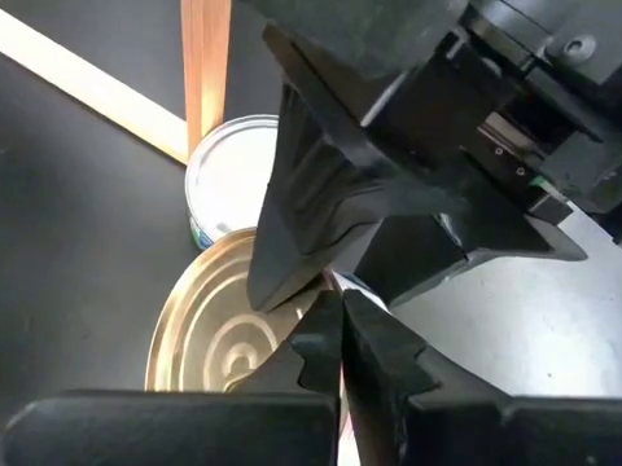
> Can you tell me whether pixel (202, 332) or pixel (506, 326) is closer to the camera?
pixel (202, 332)
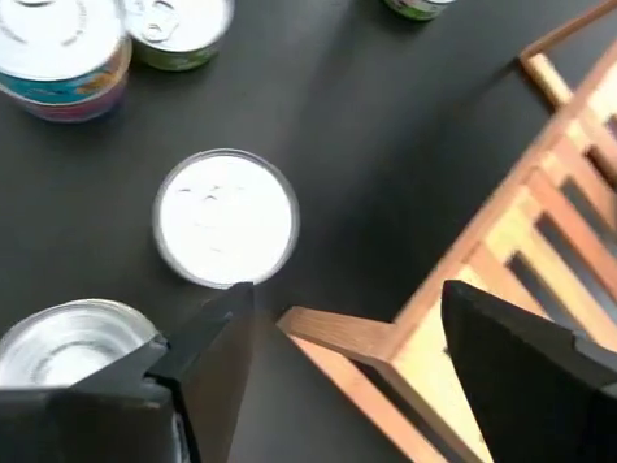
> Can you tell me whether pixel (365, 46) or pixel (137, 159) is closer to the camera?
pixel (137, 159)
